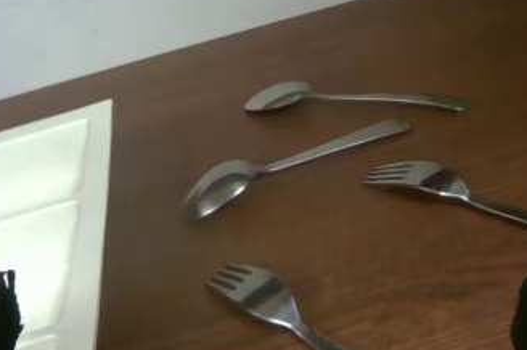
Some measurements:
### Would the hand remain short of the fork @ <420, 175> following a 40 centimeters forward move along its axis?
No

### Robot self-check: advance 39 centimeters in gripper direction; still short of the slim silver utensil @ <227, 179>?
No

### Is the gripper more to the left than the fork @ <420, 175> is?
Yes

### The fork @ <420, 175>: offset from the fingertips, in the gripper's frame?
10.6 centimeters right, 11.5 centimeters down and 23.1 centimeters forward

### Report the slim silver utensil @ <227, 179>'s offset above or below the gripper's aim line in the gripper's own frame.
14.2 centimeters down

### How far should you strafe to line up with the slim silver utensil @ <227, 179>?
2.7 centimeters left

